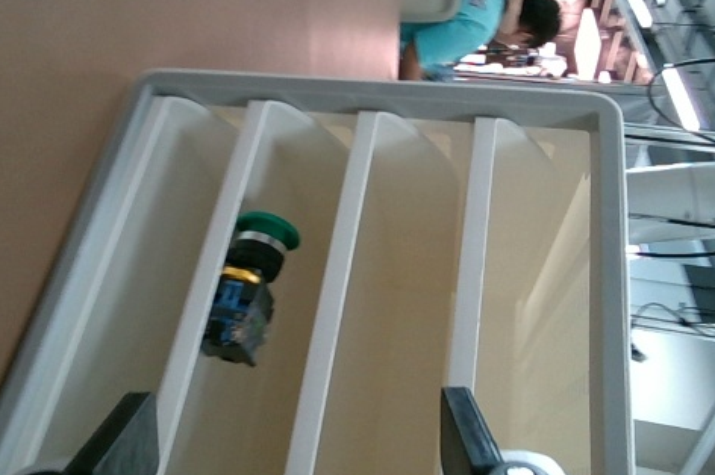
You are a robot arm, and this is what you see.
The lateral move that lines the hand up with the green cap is 3cm to the left.
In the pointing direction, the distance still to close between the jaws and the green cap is 17cm.
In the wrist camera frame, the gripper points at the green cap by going up.
